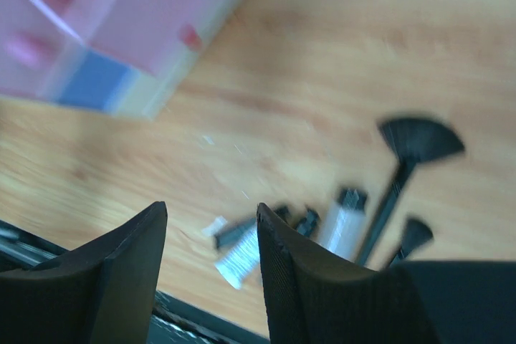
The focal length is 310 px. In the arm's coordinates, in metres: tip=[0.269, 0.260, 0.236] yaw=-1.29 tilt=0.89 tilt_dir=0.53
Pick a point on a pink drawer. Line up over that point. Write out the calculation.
Pink drawer: pixel (19, 56)
Going straight down, the gripper lands at: (272, 184)
Offset right in the image ~ -0.137 m
Offset up in the image ~ 0.094 m
Image right, in the arm's axes = (cos(yaw), sin(yaw)) = (cos(-1.29), sin(-1.29)) = (0.277, -0.961)
Image up, in the arm's axes = (-sin(yaw), cos(yaw)) = (0.961, 0.277)
Move = offset right * image right + offset up * image up = -0.137 * (0.277, -0.961) + 0.094 * (0.961, 0.277) = (0.052, 0.158) m
New position = tip + move = (0.269, 0.260) + (0.052, 0.158) = (0.321, 0.418) m
Distance to move = sqrt(0.052**2 + 0.158**2) = 0.166 m
Already lined up (within 0.02 m)? 0.166 >= 0.02, so no
